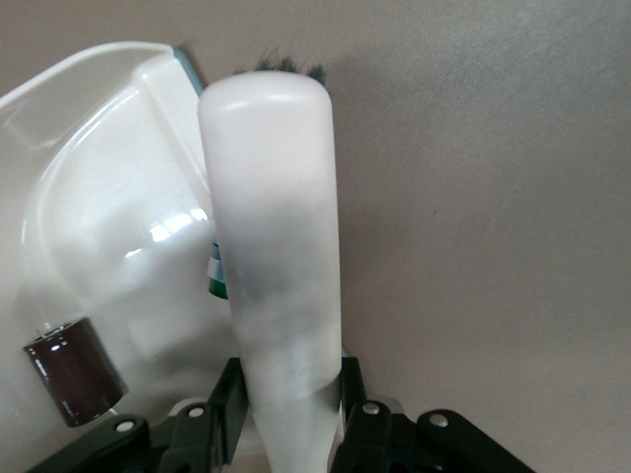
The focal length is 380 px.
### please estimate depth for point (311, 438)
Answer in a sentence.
The estimated depth of point (311, 438) from the camera is 14.5 cm.

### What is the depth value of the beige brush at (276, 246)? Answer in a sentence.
From the lens, the beige brush at (276, 246) is about 12.2 cm away.

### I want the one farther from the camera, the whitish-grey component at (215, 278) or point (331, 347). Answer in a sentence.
Of the whitish-grey component at (215, 278) and point (331, 347), the camera is farther from the whitish-grey component at (215, 278).

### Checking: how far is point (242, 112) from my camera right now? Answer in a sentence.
As far as I can tell, point (242, 112) is 10.9 cm from the camera.

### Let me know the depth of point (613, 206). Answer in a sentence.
The estimated depth of point (613, 206) from the camera is 17.6 cm.

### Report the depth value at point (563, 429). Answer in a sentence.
In this image, the depth of point (563, 429) is roughly 20.3 cm.

